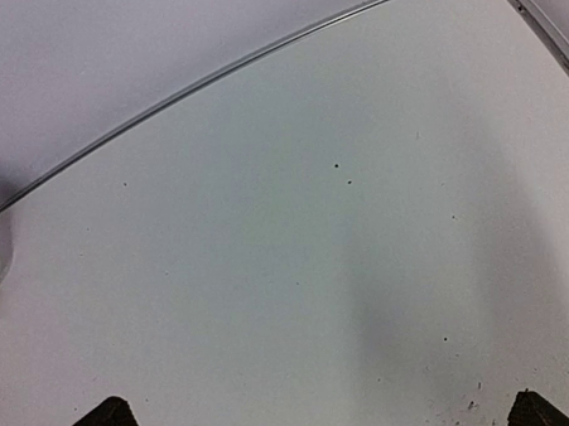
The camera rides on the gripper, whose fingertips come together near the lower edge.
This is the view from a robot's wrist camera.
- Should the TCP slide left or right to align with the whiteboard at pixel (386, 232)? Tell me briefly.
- It's right for the whiteboard at pixel (386, 232).
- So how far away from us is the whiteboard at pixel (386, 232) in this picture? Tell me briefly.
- Somewhere near 31.2 cm.
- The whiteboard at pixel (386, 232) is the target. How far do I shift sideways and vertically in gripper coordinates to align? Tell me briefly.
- You'd move 4.5 cm right and 6.9 cm down.
